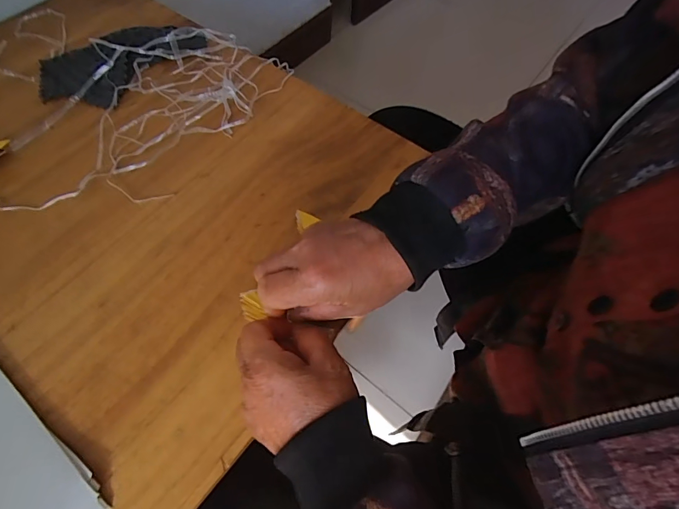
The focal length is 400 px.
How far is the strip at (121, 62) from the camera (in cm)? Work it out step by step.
Endpoints: (41, 98), (204, 33)
True size ≈ 22.4 cm
Size in pixels = √((204 - 41)² + (98 - 33)²) = 175 px
Depth = focal length × true size / size in pixels = 400 × 22.4 / 175 = 51.2 cm
